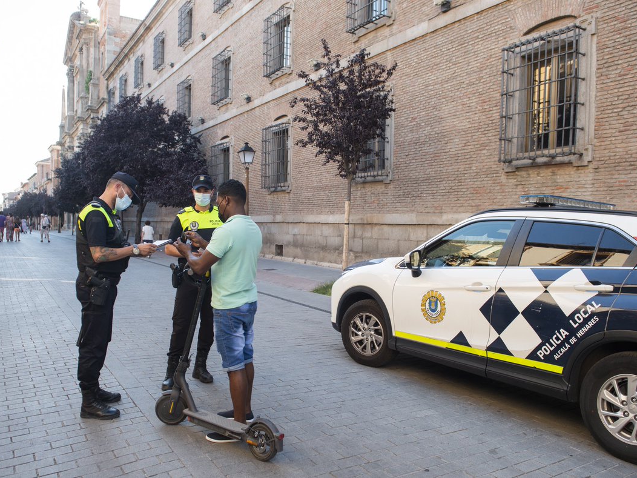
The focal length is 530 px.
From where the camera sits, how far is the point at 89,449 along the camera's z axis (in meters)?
3.52

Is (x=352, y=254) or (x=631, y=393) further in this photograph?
(x=352, y=254)

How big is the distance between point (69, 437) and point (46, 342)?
10.3ft

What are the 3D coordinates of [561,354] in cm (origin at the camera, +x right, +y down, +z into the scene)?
(178, 85, 382)

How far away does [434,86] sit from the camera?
12.5 meters

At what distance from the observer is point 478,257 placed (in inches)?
183

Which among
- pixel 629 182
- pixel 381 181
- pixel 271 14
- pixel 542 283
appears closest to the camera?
pixel 542 283

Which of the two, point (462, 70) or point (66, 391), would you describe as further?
point (462, 70)

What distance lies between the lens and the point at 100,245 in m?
4.02

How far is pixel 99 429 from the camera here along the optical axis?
3.86 m

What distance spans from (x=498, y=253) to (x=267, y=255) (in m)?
16.1

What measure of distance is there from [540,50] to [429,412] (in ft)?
28.4

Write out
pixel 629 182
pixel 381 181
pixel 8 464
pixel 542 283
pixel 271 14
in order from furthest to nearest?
pixel 271 14, pixel 381 181, pixel 629 182, pixel 542 283, pixel 8 464

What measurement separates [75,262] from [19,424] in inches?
601

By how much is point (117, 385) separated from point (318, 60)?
45.4ft

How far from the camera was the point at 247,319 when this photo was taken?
3625 mm

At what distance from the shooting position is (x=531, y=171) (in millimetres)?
10252

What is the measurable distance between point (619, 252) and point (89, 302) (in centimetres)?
394

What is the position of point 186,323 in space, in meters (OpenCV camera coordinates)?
(-1.14, 0.74, 4.59)

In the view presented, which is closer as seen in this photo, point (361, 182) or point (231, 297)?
point (231, 297)

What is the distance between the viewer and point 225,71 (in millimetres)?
23863

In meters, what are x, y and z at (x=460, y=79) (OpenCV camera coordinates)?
(3.22, -3.61, 11.87)

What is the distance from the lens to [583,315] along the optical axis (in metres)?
3.71
